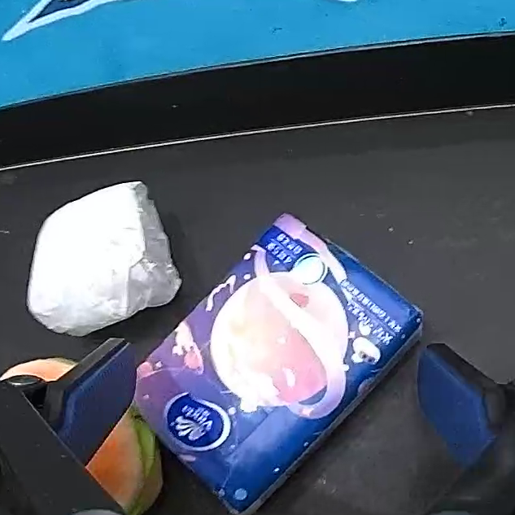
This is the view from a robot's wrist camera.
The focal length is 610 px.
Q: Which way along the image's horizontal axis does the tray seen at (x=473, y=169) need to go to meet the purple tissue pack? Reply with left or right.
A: left
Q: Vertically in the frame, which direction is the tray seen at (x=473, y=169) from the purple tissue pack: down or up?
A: up
